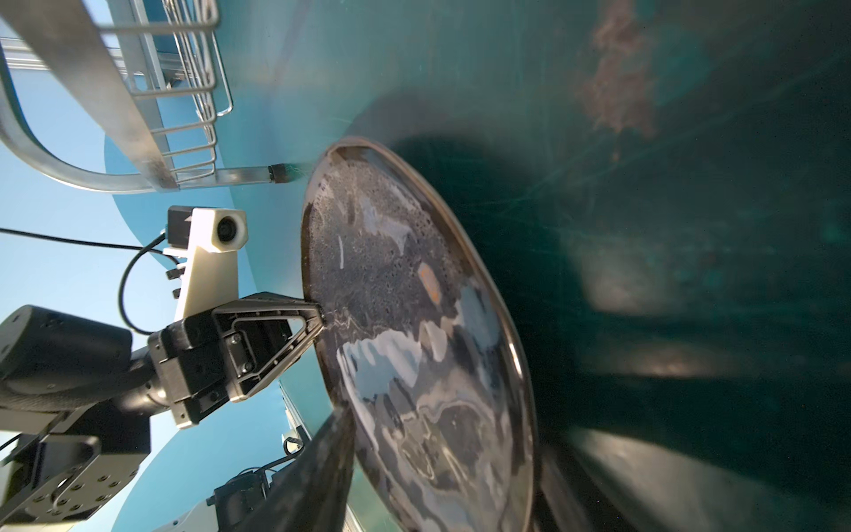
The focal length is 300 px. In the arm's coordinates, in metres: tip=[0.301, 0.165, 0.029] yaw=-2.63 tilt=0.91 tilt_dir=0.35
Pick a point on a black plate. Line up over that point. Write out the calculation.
Black plate: pixel (415, 322)
Going straight down, the gripper lands at: (440, 402)
Error right in the image ≈ -0.015 m
Error up in the image ≈ 0.020 m
Image right, in the arm's axes = (cos(yaw), sin(yaw)) = (cos(-2.63), sin(-2.63)) = (-0.872, -0.490)
Image up, in the arm's axes = (-sin(yaw), cos(yaw)) = (0.490, -0.872)
Move = error right × image right + error up × image up = -0.015 × (-0.872, -0.490) + 0.020 × (0.490, -0.872) = (0.023, -0.010) m
New position = tip + move = (0.301, 0.165) + (0.023, -0.010) = (0.324, 0.155) m
Distance to move = √(0.023² + (-0.010)²) = 0.025 m
Already lined up (within 0.02 m)? 0.025 ≥ 0.02, so no
